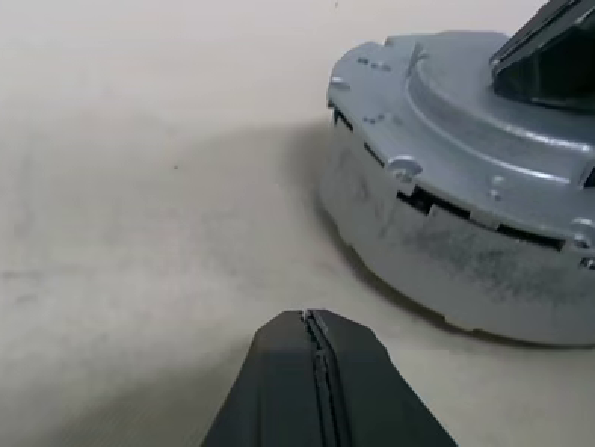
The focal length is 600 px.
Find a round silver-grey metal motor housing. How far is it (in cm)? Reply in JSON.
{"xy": [502, 210], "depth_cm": 10.4}
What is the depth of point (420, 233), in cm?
11.3
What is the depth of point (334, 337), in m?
0.082
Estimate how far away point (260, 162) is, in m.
0.160
